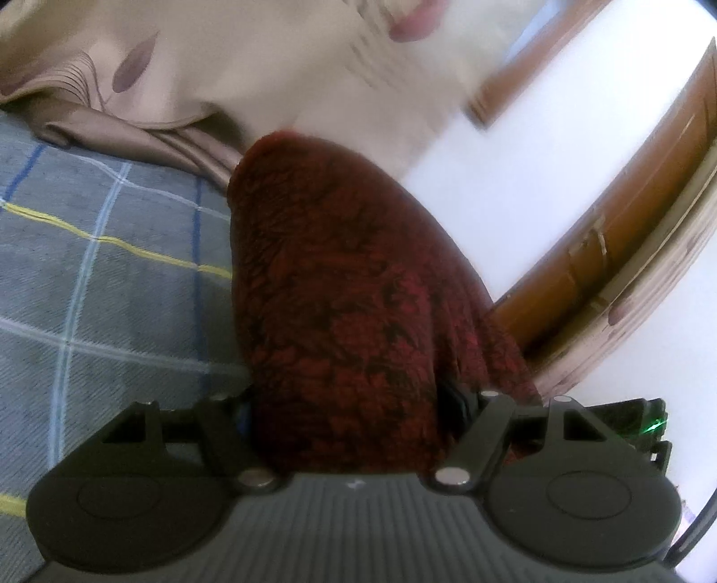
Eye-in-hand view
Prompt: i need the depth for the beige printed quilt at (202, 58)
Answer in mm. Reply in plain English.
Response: Seen from the camera, the beige printed quilt at (202, 58) lies at a depth of 268 mm.

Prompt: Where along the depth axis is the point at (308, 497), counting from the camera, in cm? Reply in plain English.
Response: From where the picture was taken, the point at (308, 497) is about 5 cm away.

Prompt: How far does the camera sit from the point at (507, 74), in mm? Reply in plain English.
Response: The distance between the lens and the point at (507, 74) is 447 mm.

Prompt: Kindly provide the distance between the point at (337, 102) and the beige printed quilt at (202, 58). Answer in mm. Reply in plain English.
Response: distance from the point at (337, 102) to the beige printed quilt at (202, 58) is roughly 204 mm

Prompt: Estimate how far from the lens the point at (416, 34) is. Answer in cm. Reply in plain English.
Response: The camera sees the point at (416, 34) at a depth of 36 cm.

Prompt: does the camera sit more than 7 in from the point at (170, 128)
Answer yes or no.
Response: Yes

